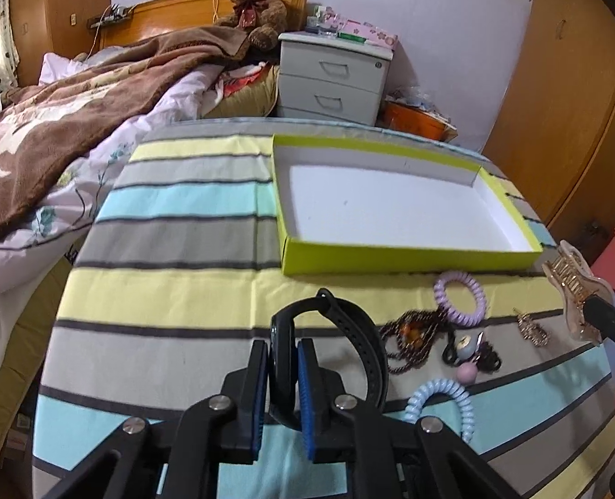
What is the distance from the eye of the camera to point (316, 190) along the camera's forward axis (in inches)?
10.28

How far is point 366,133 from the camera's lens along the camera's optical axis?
0.379 metres

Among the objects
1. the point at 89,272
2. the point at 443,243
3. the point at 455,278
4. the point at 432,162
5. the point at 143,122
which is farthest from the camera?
the point at 143,122

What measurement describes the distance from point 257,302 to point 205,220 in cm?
8.9

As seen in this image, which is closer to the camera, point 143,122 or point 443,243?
point 443,243

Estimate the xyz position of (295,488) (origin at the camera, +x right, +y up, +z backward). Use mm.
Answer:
(-3, -121, -105)

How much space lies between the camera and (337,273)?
19.8 centimetres

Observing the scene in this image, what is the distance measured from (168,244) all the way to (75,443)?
0.526 feet

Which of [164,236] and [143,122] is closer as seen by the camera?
[164,236]

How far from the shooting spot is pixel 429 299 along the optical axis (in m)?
0.199

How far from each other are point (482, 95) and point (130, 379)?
1.636 metres

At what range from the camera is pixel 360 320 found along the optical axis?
12.8 centimetres

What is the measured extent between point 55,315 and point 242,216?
44.2 cm

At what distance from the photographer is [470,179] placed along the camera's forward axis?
33.0 centimetres

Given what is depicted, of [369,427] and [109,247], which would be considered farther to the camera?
[109,247]

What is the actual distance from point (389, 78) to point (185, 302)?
1440 millimetres

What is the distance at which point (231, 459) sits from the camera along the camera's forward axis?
0.188 ft

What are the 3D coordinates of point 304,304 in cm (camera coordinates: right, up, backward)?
(-0.1, -2.5, -12.7)

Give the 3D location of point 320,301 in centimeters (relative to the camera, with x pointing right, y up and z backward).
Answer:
(0.6, -2.4, -12.9)

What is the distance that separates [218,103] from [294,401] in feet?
2.737

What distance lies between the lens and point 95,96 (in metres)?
0.636

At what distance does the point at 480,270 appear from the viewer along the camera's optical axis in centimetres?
22.7

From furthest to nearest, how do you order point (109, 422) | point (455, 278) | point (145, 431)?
1. point (455, 278)
2. point (109, 422)
3. point (145, 431)
